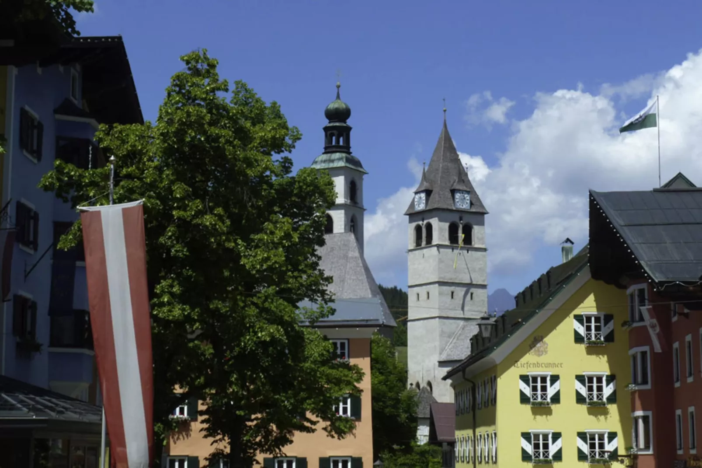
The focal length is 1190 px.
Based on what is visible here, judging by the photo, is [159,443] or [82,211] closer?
[82,211]

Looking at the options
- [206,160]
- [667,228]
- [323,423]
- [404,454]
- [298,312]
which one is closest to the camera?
[206,160]

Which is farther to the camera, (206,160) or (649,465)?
(649,465)

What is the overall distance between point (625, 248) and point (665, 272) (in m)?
5.21

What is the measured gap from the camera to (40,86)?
94.9 feet

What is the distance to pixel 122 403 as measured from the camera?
15969mm

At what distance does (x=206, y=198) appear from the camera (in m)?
26.9

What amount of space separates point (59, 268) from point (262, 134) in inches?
281

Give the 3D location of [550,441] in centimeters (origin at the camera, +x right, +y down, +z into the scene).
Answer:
(801, 833, 4766)

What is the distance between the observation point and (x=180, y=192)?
25.9m

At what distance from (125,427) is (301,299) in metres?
17.3

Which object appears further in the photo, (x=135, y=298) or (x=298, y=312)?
(x=298, y=312)

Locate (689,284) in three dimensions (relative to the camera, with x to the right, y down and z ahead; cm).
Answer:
(1078, 159, 3775)

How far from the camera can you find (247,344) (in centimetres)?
2739

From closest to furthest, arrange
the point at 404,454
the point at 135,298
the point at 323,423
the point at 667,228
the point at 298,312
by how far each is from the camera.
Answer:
the point at 135,298 → the point at 298,312 → the point at 667,228 → the point at 323,423 → the point at 404,454

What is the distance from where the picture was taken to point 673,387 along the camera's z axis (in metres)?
42.0

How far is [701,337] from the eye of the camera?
1420 inches

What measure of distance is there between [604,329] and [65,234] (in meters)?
26.8

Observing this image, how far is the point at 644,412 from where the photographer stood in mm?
43406

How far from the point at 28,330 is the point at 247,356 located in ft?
16.7

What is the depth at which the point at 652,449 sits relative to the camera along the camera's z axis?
42562mm

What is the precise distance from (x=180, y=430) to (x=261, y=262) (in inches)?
1076

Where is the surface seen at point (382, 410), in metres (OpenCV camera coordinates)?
(2.03, 11.50, 77.19)
